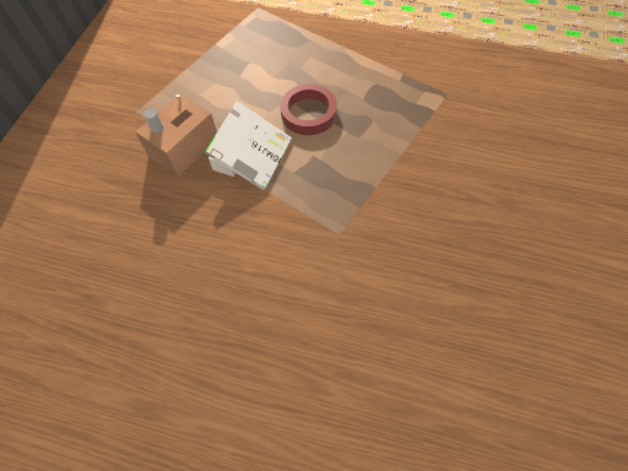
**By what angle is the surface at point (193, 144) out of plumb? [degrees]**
About 0°

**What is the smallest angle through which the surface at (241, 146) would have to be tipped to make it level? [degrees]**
About 30°

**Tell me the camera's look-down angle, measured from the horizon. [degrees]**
About 62°

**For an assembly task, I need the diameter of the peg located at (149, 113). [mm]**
About 21 mm

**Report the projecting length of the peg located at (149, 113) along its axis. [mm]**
About 35 mm

